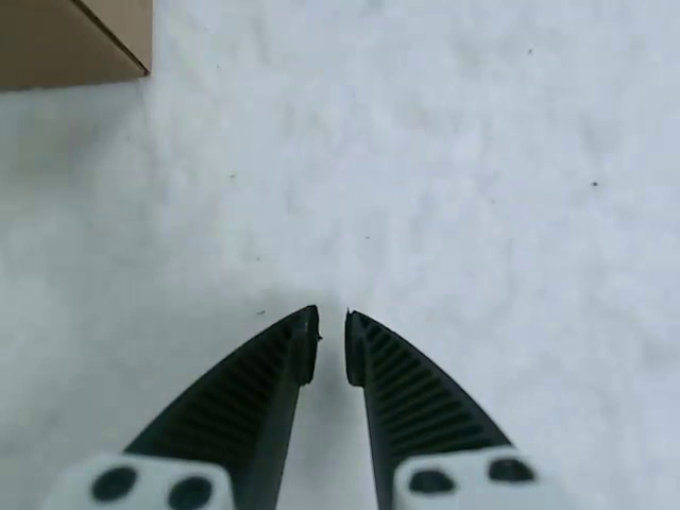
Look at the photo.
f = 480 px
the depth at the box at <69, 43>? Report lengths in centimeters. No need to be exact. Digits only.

14

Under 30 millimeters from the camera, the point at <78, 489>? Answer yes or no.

No

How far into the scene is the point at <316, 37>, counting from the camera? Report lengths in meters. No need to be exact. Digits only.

0.17

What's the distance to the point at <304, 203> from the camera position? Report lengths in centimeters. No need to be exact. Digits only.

16

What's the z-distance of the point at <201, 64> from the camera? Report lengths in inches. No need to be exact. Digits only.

7

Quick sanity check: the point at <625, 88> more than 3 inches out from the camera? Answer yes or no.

Yes

